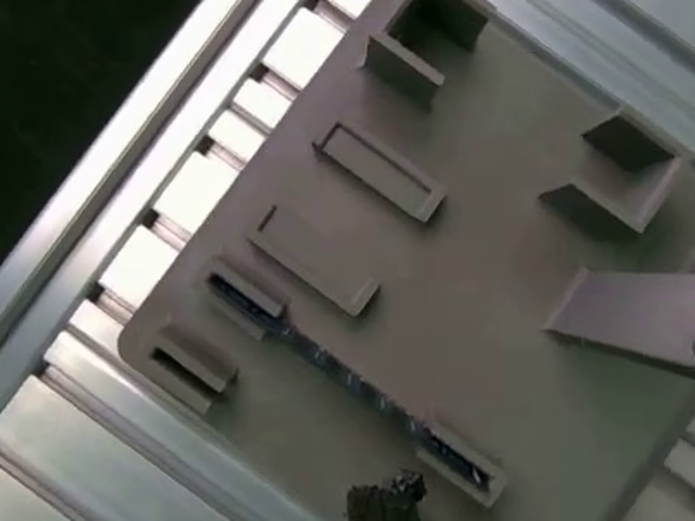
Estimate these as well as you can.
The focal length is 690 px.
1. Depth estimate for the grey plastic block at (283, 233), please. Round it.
11 in.
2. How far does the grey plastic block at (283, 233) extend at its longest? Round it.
2 in.
